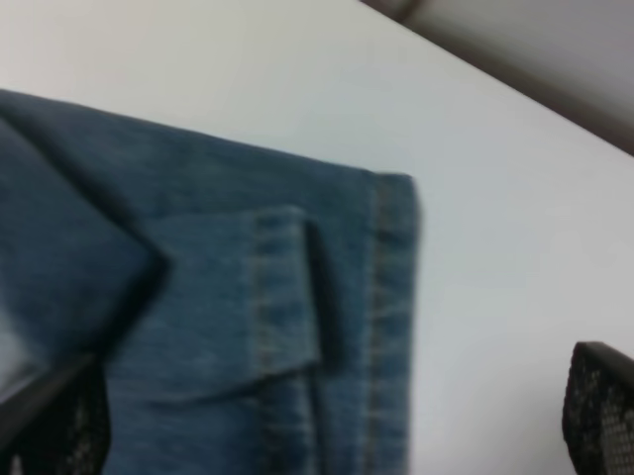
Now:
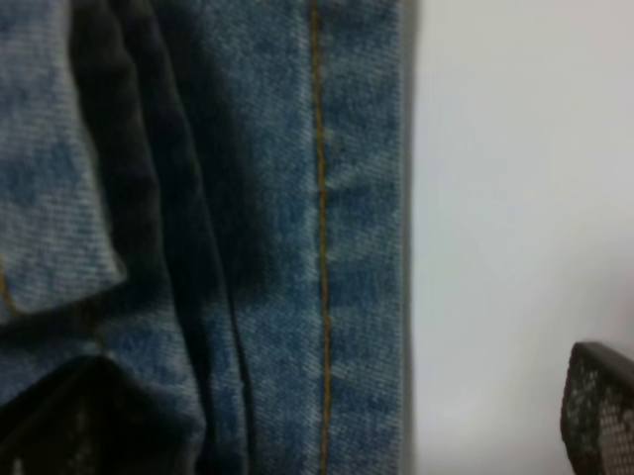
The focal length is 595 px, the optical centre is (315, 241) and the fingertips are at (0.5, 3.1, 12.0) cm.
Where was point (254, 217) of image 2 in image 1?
[338, 333]
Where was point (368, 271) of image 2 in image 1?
[395, 361]
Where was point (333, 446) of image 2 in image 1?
[372, 457]
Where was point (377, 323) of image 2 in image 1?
[398, 388]
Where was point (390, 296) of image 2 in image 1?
[405, 374]
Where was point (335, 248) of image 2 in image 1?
[380, 348]
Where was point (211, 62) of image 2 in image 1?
[324, 252]
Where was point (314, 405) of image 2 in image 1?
[362, 433]
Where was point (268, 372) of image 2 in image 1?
[337, 416]
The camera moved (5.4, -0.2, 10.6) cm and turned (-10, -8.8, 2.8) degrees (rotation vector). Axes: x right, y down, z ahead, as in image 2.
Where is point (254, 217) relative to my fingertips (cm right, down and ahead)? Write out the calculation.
In image 1: (338, 333)
Lens distortion: small
Corrected for the turn = (338, 333) rotated by (10, 8.8, -2.8) degrees = (432, 225)
Disparity in x = 432 - 254 = 178 px
Pixels from centre = 432 - 315 = 117 px
Depth = (focal length * move right - pixels from centre * move ahead) / disparity = (595 * 5.4 - 117 * 10.6) / 178 = (3213 - 1240.2) / 178 = 1972.8 / 178 = 11.1 cm
Right of the camera = (x - centre x) * depth / focal length = (254 - 315) * 11.1 / 595 = -1.1 cm
Down from the camera = (y - centre y) * depth / focal length = (217 - 241) * 11.1 / 595 = -0.4 cm
From the fingertips = (right, down, depth) - fingertips = (-1.1, -0.4, 11.1) - (0.5, 3.1, 12.0) = (-1.6, -3.5, -0.9) cm
If I closed now, would that point be between the fingertips? no
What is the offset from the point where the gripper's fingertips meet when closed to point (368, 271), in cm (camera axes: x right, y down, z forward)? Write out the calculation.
In image 1: (395, 361)
Lens distortion: small
Corrected for the turn = (395, 361) rotated by (10, 8.8, -2.8) degrees = (492, 251)
Disparity in x = 492 - 368 = 124 px
Pixels from centre = 492 - 315 = 177 px
Depth = (focal length * move right - pixels from centre * move ahead) / disparity = (595 * 5.4 - 177 * 10.6) / 124 = (3213 - 1876.2) / 124 = 1336.8 / 124 = 10.8 cm
Right of the camera = (x - centre x) * depth / focal length = (368 - 315) * 10.8 / 595 = 1.0 cm
Down from the camera = (y - centre y) * depth / focal length = (271 - 241) * 10.8 / 595 = 0.5 cm
From the fingertips = (right, down, depth) - fingertips = (1.0, 0.5, 10.8) - (0.5, 3.1, 12.0) = (0.5, -2.6, -1.2) cm
If I closed now, would that point be between the fingertips? no
